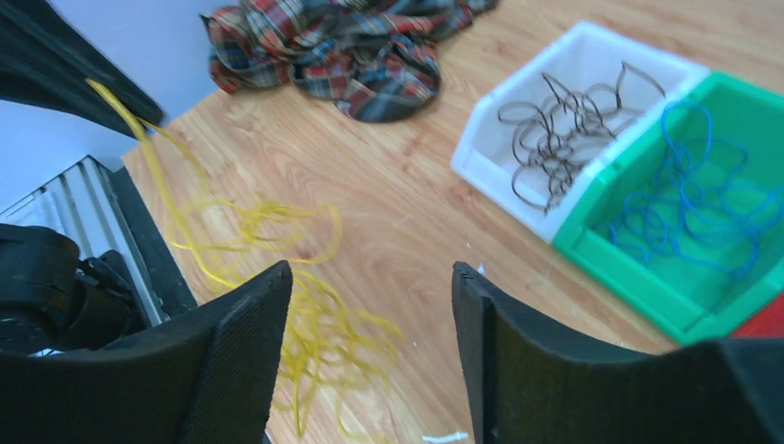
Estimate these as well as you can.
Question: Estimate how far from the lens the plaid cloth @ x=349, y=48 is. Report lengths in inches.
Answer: 18.9 inches

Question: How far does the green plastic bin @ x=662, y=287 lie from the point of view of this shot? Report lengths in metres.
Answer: 0.269 metres

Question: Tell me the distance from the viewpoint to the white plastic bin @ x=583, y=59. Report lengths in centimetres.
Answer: 38.5 centimetres

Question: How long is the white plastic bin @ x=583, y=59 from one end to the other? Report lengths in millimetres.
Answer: 186 millimetres

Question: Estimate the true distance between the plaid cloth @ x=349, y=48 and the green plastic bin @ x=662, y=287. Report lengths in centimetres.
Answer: 40.5 centimetres

